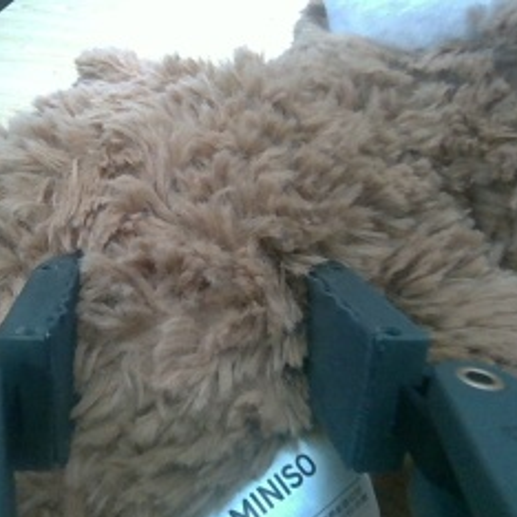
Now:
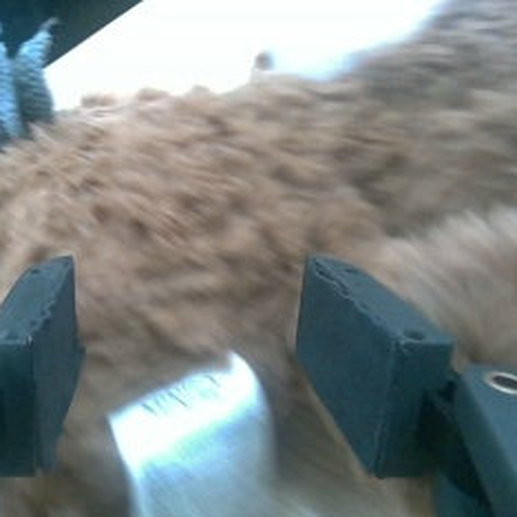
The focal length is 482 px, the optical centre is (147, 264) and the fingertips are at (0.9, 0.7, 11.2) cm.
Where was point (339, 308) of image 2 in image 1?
[322, 306]
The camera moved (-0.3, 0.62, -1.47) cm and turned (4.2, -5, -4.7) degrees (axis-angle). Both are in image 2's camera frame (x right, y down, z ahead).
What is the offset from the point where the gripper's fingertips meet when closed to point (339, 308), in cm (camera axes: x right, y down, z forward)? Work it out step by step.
In image 1: (322, 306)
Lens distortion: small
With the camera's turn undone = (322, 306) rotated by (-4.2, 5, 4.7) degrees = (368, 361)
Parallax in y = 361 − 308 = 53 px
Pixels from centre = 361 − 264 = 97 px
Depth = (focal length × move down − pixels from centre × move ahead) / parallax = (482 × 0.62 − 97 × (-1.47)) / 53 = (298.84 − (-142.59)) / 53 = 441.43 / 53 = 8.3 cm
Right of the camera = (x − centre x) × depth / focal length = (339 − 147) × 8.3 / 482 = 3.3 cm
Down from the camera = (y − centre y) × depth / focal length = (308 − 264) × 8.3 / 482 = 0.8 cm
From the fingertips = (right, down, depth) − fingertips = (3.3, 0.8, 8.3) − (0.9, 0.7, 11.2) = (2.4, 0.1, -2.9) cm
Between the fingers? maybe
